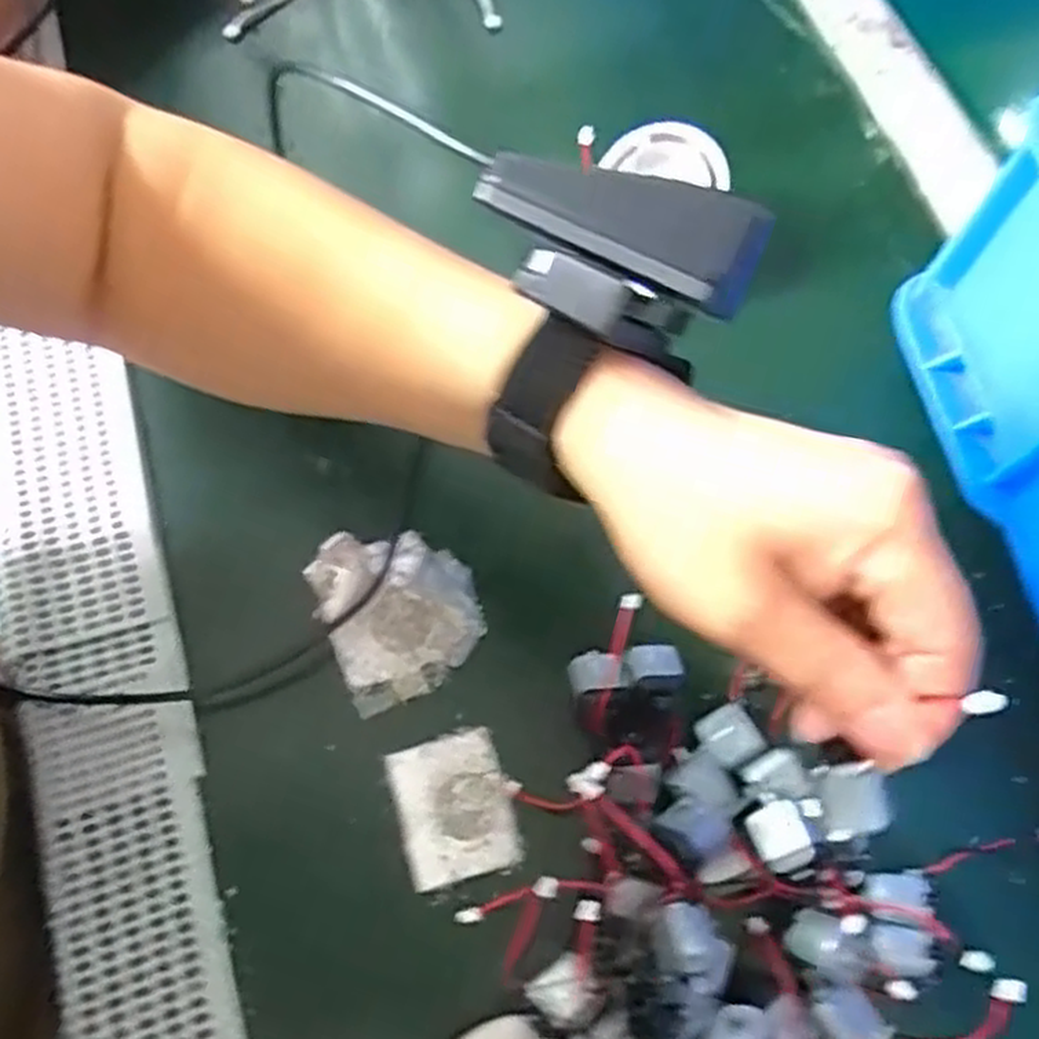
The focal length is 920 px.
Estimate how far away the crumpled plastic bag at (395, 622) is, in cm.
34.0
